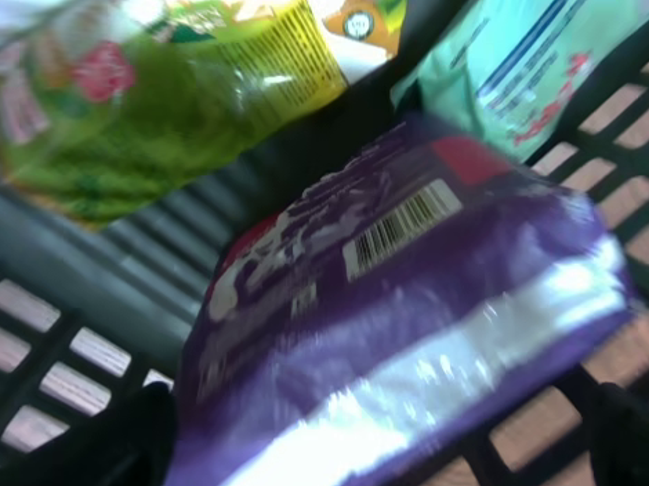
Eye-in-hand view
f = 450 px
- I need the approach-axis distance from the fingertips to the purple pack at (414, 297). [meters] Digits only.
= 0.014
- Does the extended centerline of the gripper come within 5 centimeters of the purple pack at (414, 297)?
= yes
